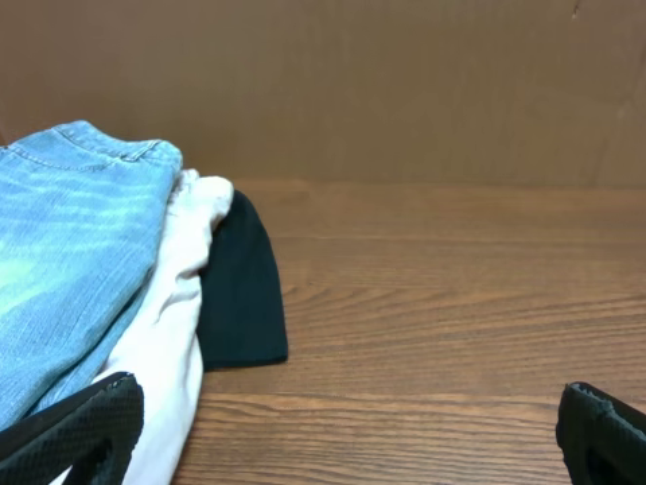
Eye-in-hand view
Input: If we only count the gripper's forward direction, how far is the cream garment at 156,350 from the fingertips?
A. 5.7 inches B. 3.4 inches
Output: A.
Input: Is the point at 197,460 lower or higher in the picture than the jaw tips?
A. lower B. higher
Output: A.
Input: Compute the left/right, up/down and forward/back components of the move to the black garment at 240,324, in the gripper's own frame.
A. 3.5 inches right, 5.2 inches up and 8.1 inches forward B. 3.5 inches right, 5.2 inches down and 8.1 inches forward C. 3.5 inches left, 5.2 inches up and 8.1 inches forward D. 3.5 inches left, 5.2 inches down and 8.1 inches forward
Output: D.
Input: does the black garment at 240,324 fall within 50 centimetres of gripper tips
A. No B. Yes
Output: B.
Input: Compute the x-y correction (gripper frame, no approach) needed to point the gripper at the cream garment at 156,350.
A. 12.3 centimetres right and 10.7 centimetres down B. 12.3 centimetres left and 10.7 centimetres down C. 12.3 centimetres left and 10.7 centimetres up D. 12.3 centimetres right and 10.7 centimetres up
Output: B.
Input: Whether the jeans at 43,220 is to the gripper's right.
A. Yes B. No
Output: B.
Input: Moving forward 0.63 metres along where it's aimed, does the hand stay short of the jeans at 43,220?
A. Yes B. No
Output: B.
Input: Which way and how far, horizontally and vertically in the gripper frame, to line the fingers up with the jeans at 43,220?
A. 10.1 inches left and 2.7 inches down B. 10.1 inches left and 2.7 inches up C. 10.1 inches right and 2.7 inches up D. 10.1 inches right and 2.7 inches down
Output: A.
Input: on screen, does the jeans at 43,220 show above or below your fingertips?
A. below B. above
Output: B.
